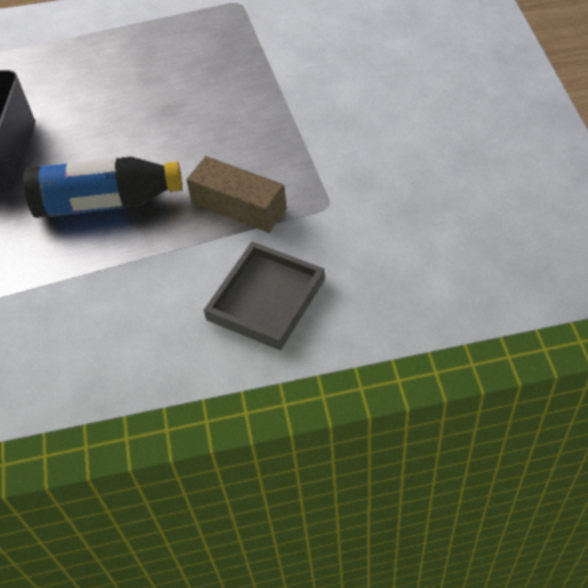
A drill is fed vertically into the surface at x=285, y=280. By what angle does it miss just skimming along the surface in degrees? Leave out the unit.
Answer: 90
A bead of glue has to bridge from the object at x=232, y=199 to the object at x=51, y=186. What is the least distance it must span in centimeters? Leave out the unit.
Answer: 0.7
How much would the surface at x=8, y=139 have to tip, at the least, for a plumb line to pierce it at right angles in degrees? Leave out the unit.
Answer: 90
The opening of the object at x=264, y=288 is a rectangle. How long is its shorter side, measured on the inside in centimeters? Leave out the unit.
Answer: 6.8
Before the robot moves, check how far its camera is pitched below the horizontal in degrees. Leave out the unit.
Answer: 53
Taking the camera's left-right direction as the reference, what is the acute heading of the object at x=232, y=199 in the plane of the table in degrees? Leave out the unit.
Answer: 29
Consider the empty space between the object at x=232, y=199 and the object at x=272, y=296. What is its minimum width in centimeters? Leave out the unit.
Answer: 2.7
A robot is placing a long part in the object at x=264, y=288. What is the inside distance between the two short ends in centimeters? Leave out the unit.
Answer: 7.9
